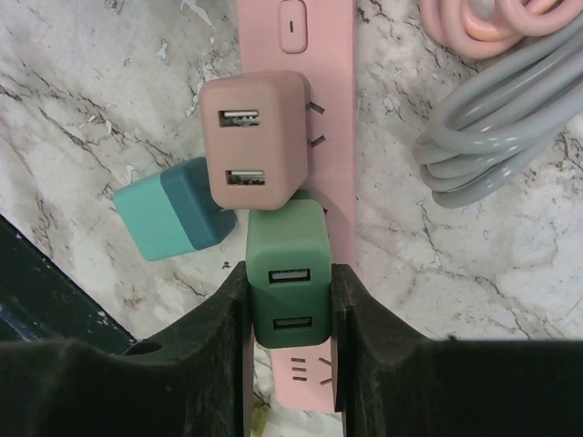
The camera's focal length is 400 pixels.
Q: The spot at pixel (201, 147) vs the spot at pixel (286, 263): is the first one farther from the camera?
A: yes
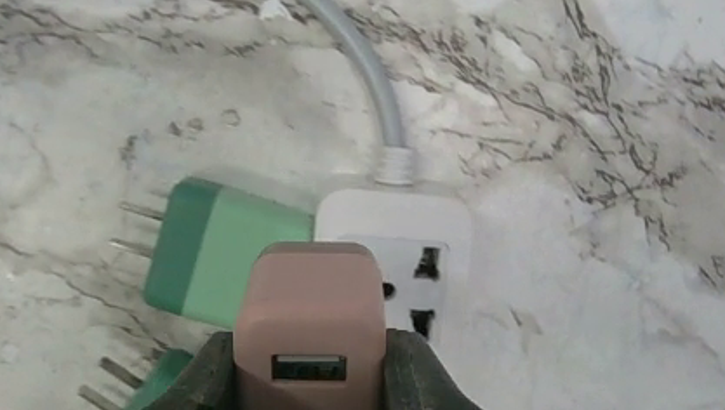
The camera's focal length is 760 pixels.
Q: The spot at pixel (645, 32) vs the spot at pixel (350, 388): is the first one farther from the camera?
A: yes
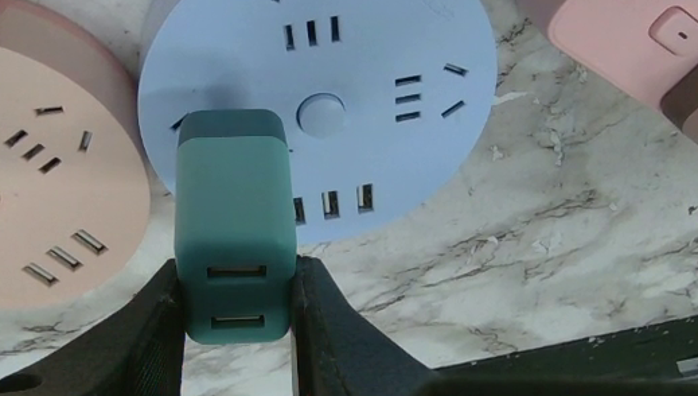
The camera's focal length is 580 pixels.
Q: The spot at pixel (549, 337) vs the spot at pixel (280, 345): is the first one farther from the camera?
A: yes
